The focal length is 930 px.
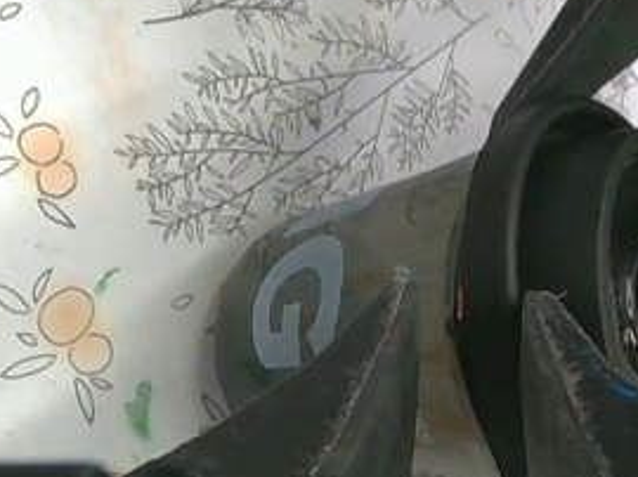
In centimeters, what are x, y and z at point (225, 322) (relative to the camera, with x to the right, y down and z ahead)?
(-2.1, 2.0, 22.9)

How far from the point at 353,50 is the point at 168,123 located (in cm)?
6.9

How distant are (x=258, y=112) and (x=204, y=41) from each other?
0.023 meters

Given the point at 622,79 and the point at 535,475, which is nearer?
the point at 535,475

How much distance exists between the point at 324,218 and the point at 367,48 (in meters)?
0.085

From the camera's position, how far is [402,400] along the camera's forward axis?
0.437 feet

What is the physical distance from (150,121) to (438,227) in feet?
0.283

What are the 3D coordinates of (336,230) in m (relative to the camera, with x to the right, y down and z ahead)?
(0.004, -0.002, 0.201)

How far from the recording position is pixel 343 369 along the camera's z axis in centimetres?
10.7

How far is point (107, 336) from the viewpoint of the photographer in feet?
0.701

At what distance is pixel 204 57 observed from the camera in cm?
23.8

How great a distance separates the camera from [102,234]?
0.705 ft

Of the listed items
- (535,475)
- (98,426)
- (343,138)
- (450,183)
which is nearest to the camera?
(535,475)

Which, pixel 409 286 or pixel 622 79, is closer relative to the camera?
pixel 409 286

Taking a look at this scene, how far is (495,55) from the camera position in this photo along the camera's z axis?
32.0 centimetres

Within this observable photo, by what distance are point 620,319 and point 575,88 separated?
5.3 centimetres

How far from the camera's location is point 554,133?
17.0cm

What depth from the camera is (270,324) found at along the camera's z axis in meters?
0.210

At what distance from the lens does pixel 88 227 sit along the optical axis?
21.3 centimetres

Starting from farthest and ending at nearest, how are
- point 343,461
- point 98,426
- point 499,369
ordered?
1. point 98,426
2. point 499,369
3. point 343,461

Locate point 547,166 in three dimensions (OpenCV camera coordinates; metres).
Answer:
(0.041, -0.013, 0.163)

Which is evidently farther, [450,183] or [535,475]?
[450,183]
